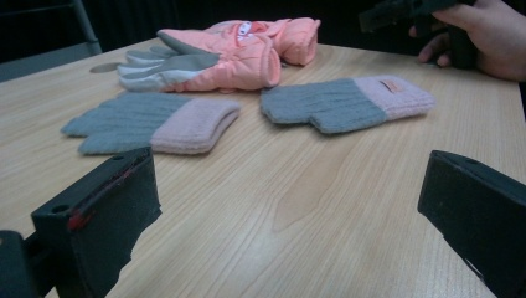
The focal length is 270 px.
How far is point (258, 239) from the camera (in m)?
0.154
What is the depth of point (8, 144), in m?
0.250
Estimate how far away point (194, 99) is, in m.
0.278
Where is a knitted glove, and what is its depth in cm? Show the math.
Location: (345, 104)
Edges: (266, 115), (430, 94)
Size in pixels = sqrt((430 - 266)^2 + (115 - 94)^2) = 165 px
Actual size: about 16.3 cm
Depth = focal length * actual size / size in pixels = 270 * 16.3 / 165 = 26.7 cm
